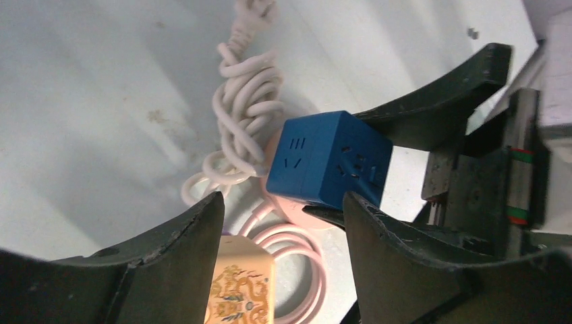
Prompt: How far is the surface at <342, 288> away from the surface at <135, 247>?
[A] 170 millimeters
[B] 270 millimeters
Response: [B]

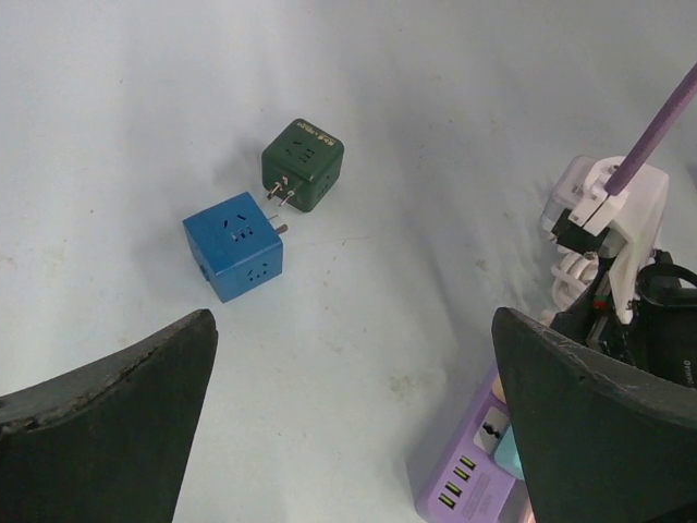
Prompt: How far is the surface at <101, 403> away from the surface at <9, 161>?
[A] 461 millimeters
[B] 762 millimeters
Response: [A]

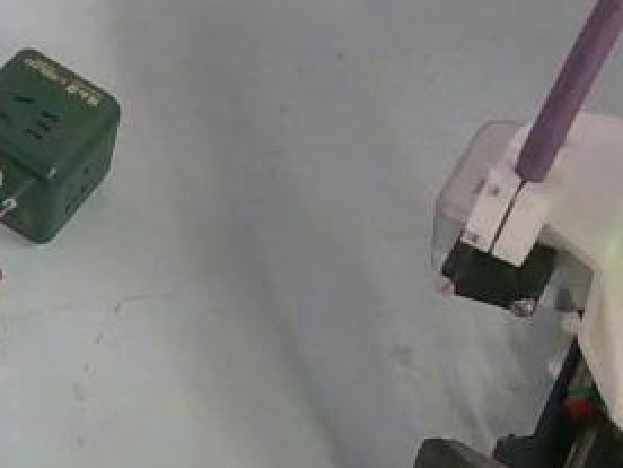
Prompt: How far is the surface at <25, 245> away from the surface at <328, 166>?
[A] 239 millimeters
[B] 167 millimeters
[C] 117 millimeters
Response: [B]

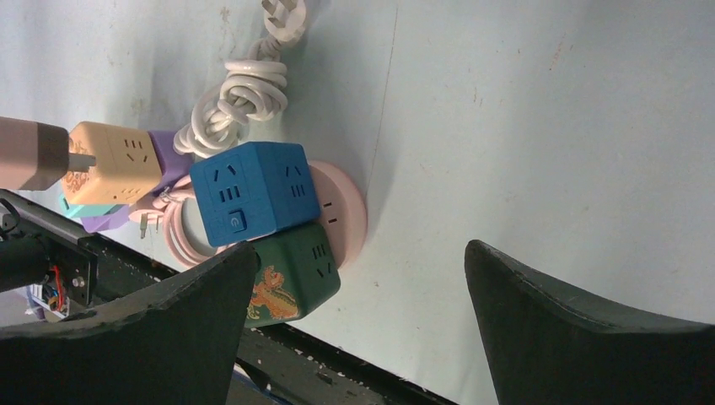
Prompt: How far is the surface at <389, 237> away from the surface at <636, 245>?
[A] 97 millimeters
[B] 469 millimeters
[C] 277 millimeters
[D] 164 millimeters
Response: [D]

